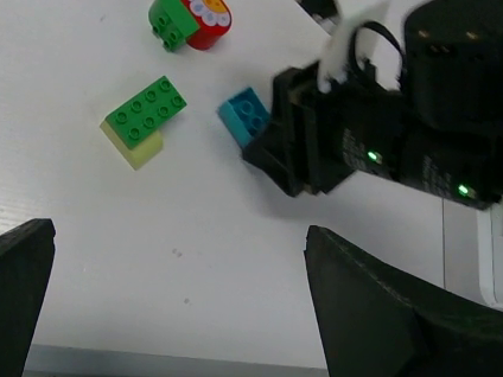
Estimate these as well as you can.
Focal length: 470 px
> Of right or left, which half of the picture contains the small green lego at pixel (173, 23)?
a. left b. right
a
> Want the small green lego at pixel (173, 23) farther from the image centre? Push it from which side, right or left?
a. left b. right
b
